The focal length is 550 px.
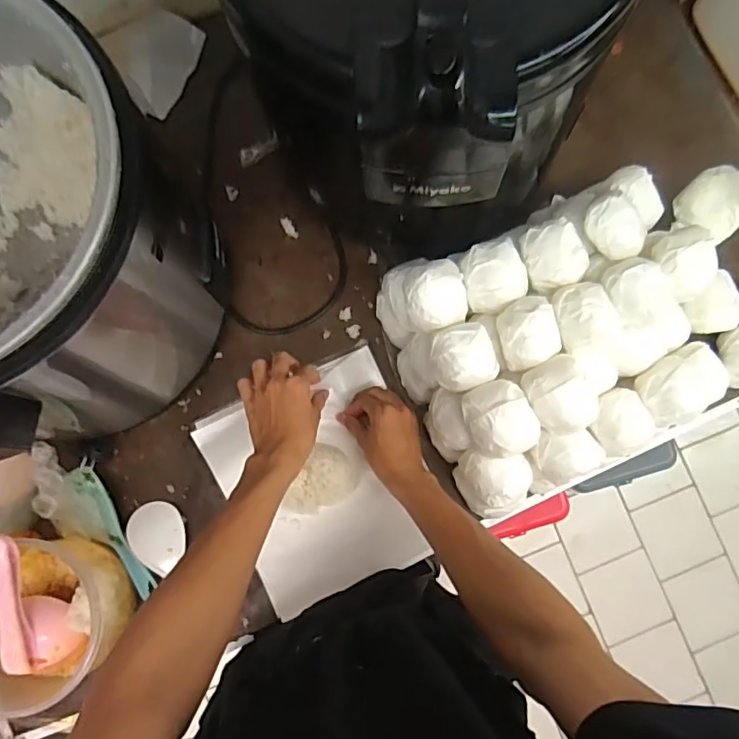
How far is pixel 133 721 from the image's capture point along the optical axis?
337 mm

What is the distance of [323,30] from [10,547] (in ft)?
1.91

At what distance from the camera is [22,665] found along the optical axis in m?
0.62

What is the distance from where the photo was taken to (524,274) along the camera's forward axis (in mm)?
650

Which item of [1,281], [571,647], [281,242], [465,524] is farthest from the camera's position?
[281,242]

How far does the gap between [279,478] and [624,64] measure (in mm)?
770

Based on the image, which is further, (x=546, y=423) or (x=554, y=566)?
(x=554, y=566)

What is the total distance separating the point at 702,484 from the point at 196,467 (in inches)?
55.65

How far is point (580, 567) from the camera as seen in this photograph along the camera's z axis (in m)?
1.45

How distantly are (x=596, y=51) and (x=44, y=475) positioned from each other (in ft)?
2.34

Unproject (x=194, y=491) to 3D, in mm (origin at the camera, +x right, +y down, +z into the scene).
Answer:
(-226, 161, 729)

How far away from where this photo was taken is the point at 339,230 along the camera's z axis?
0.79m

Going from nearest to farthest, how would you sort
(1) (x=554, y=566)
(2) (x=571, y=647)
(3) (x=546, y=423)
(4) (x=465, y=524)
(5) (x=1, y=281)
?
(2) (x=571, y=647)
(4) (x=465, y=524)
(3) (x=546, y=423)
(5) (x=1, y=281)
(1) (x=554, y=566)

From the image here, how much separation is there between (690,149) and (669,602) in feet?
4.07

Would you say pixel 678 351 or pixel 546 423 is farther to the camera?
pixel 678 351

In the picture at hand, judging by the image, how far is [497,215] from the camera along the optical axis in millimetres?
758

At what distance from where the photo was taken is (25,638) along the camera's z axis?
24.44 inches

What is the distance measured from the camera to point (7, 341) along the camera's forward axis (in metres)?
0.44

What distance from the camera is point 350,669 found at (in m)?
0.39

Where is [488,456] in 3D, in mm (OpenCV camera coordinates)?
(137, 100, 616)

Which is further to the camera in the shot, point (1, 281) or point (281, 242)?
point (281, 242)

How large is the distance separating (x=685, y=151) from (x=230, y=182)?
2.071 ft

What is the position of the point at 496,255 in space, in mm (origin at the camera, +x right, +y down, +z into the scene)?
(146, -127, 631)
